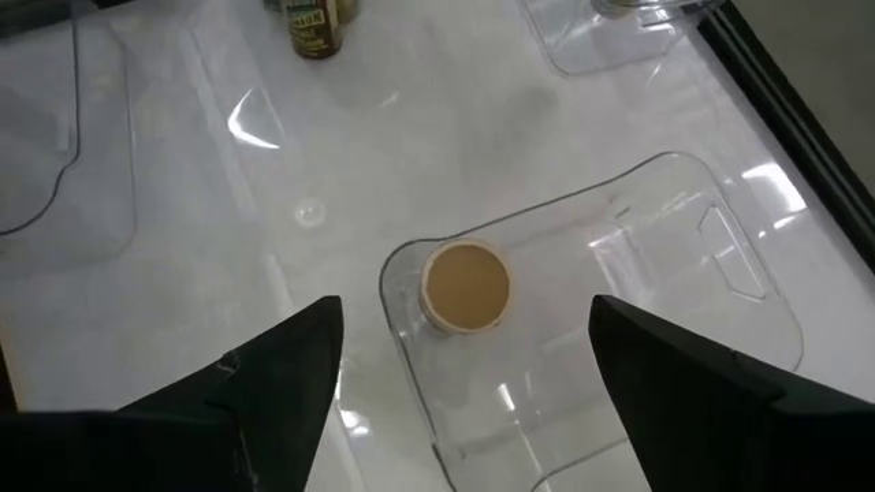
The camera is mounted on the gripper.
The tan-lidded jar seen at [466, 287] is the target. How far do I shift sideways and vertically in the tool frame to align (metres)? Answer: 0.009 to the right, 0.067 down
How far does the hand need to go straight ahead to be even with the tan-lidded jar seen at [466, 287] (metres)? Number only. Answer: 0.155
